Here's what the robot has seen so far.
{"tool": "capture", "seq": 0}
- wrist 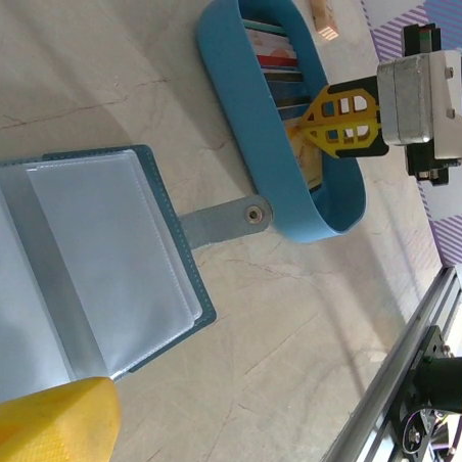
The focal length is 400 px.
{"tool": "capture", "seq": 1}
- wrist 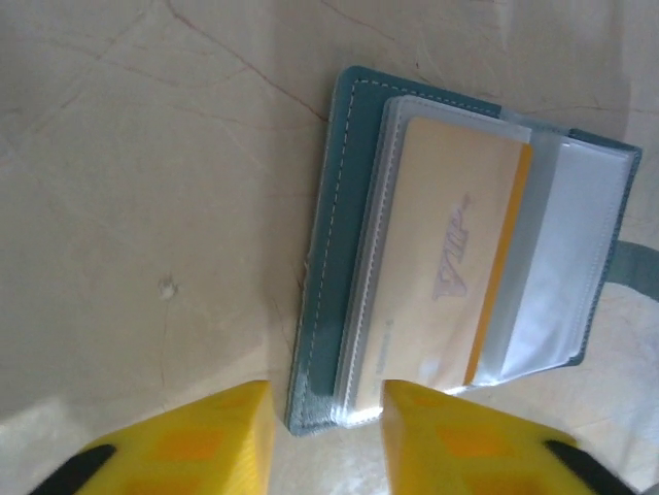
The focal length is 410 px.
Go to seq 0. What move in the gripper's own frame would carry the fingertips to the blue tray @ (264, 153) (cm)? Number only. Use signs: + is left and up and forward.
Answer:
(1.6, 1.0, 20.1)
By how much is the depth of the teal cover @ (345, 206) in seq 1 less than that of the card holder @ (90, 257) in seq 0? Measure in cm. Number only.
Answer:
6.8
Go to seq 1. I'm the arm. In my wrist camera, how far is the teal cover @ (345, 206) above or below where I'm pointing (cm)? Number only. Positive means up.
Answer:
3.6
